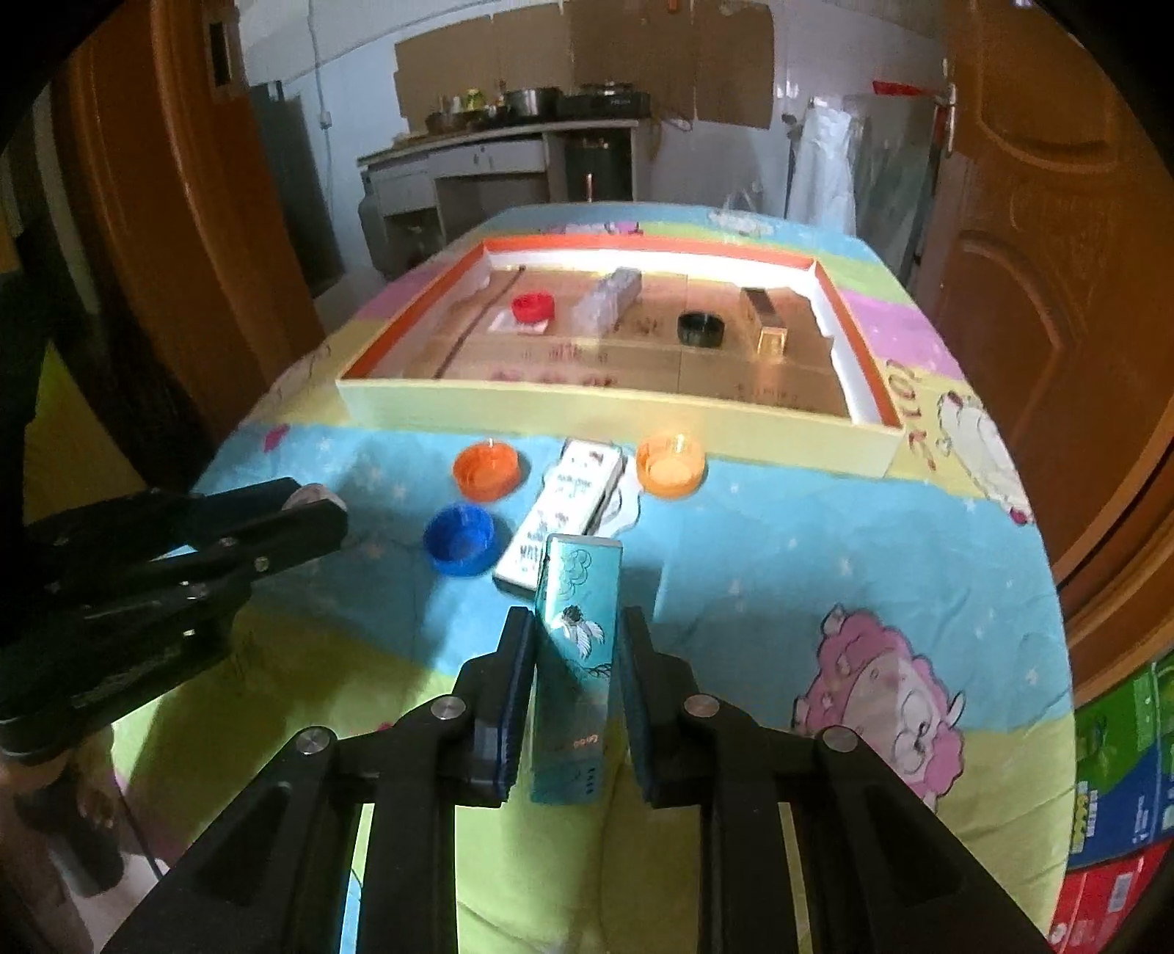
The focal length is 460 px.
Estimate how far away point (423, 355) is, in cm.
28.7
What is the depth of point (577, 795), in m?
0.102
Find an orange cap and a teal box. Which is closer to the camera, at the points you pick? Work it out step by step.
Orange cap: at (486, 472), depth ≈ 20.4 cm
Teal box: at (577, 604), depth ≈ 12.0 cm
Depths: 12.0 < 20.4
Closer to the camera: teal box
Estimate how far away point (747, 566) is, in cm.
17.0
